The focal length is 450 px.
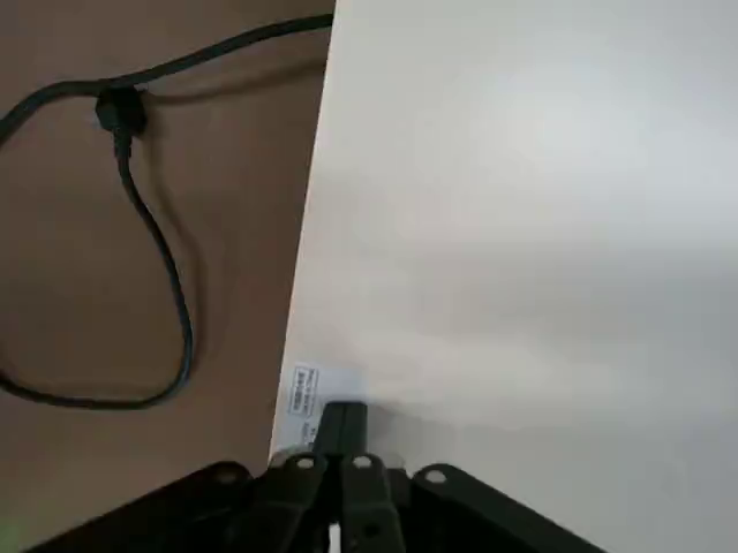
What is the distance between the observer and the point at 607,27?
0.132m

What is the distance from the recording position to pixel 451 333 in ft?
0.486

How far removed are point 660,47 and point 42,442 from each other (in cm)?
52.9

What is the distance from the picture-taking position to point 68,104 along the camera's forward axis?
0.337 metres

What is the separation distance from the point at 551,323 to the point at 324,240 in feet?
0.260

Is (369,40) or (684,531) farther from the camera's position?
(684,531)

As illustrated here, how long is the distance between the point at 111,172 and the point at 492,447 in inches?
13.58

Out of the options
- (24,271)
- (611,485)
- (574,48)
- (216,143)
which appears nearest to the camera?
(574,48)

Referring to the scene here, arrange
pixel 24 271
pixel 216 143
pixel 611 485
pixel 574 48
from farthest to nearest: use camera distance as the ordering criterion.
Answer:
pixel 24 271 → pixel 216 143 → pixel 611 485 → pixel 574 48

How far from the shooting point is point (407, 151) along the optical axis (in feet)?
0.455

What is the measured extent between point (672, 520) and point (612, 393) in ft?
0.176

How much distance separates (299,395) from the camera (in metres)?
0.152

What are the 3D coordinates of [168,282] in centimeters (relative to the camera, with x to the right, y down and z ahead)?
(-16.7, 0.0, 36.8)

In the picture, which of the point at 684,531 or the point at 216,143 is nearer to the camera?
the point at 684,531

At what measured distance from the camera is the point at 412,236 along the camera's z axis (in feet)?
0.469

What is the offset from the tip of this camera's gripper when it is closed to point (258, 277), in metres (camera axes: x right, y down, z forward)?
(-0.083, -0.055, 0.207)

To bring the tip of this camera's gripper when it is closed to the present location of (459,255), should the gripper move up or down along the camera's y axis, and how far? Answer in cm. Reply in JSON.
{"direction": "up", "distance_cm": 6.0}

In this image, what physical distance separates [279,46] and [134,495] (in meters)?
0.418

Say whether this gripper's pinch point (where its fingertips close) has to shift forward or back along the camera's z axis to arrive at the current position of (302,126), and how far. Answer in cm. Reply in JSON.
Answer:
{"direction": "forward", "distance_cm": 17.8}

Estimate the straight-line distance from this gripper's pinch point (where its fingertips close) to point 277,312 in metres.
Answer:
0.226

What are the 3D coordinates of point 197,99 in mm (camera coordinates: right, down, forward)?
(-130, -137, 333)

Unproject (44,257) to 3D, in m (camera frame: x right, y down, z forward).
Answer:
(-0.271, -0.021, 0.367)

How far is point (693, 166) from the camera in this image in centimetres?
13.7

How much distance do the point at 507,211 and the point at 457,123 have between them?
0.103 ft

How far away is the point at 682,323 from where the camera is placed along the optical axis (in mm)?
145

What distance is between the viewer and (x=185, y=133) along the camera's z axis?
339mm

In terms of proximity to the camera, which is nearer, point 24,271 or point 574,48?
point 574,48
